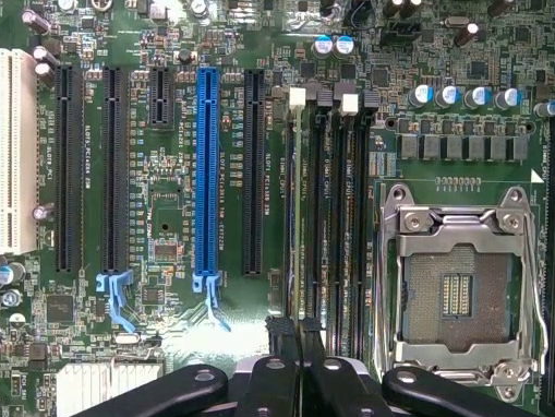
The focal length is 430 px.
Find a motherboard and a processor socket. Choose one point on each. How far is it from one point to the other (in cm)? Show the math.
Motherboard: pixel (192, 162), depth ≈ 19.5 cm
Processor socket: pixel (458, 312), depth ≈ 19.9 cm
Gap across the image ≈ 14.1 cm
Depth gap = 19.9 - 19.5 = 0.4 cm
Distance = sqrt(gap across the image^2 + depth gap^2) = sqrt(14.1^2 + 0.4^2) = 14.1 cm
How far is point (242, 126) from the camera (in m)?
0.195
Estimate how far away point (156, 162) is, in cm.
19.4
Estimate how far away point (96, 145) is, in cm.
19.2
